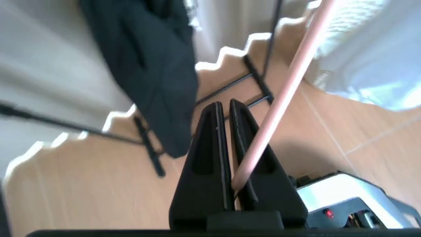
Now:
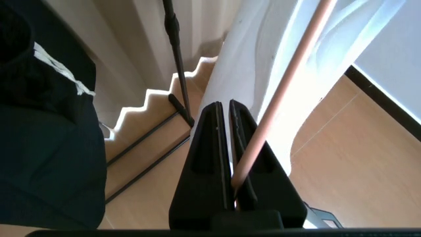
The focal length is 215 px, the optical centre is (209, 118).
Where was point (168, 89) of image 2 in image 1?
[244, 50]
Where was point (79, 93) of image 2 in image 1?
[188, 24]
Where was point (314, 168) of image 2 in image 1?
[398, 158]
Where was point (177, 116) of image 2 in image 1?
[249, 79]
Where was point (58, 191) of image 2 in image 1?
[172, 108]
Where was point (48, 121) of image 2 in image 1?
[173, 40]
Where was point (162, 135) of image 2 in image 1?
[231, 95]
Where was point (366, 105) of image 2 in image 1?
out of view
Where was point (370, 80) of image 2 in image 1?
out of view
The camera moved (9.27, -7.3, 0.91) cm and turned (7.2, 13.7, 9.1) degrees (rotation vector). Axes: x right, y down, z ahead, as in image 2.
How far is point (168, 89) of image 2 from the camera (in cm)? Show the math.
In image 1: (244, 50)
Lens distortion: small
Corrected for the turn = (244, 50) rotated by (-7.2, -13.7, -9.1) degrees = (183, 79)
Shift in x = 183 - 168 = 15 px
Pixels from centre = 183 - 209 = -26 px
Depth = (focal length * move right - pixels from centre * move ahead) / shift = (215 * 9.27 - (-26) * 0.91) / 15 = (1993.05 - (-23.66)) / 15 = 2016.71 / 15 = 134.4 cm
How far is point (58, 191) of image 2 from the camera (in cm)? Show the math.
In image 1: (172, 108)
Lens distortion: small
Corrected for the turn = (172, 108) rotated by (-7.2, -13.7, -9.1) degrees = (117, 146)
Shift in x = 117 - 58 = 59 px
Pixels from centre = 117 - 209 = -92 px
Depth = (focal length * move right - pixels from centre * move ahead) / shift = (215 * 9.27 - (-92) * 0.91) / 59 = (1993.05 - (-83.72)) / 59 = 2076.77 / 59 = 35.2 cm
